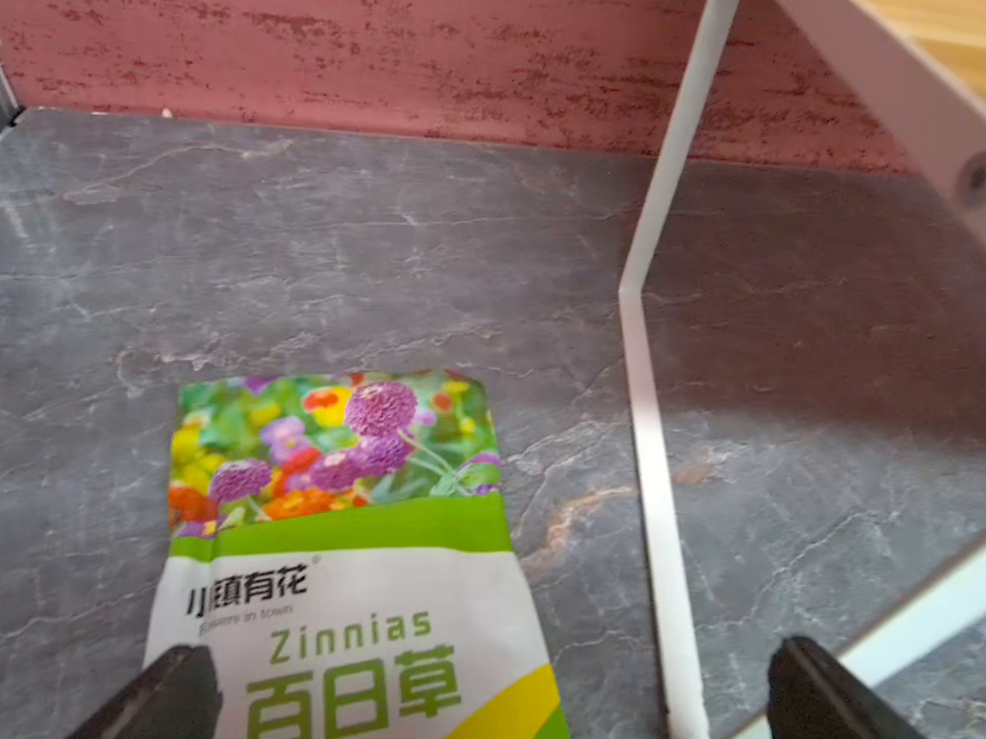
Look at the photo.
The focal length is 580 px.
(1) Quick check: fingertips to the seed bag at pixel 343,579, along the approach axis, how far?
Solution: around 0.067 m
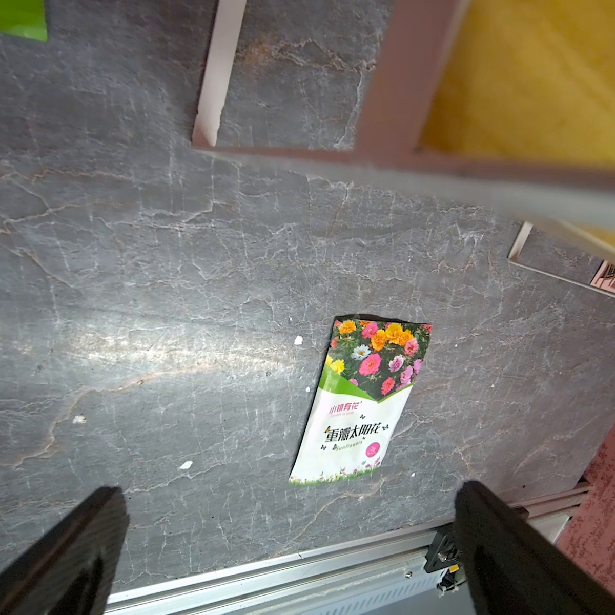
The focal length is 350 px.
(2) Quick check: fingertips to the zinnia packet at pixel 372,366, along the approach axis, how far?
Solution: around 0.166 m
